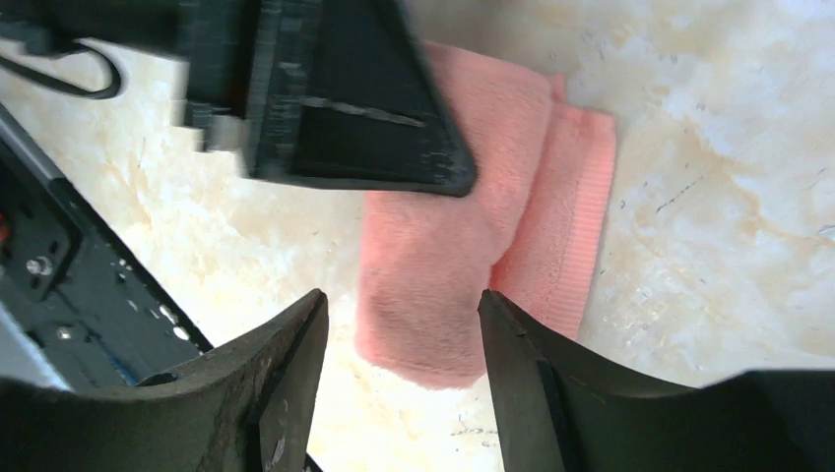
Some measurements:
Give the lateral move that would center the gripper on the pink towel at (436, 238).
right: 0.4 inches
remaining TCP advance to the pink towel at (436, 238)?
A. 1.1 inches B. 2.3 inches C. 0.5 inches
A.
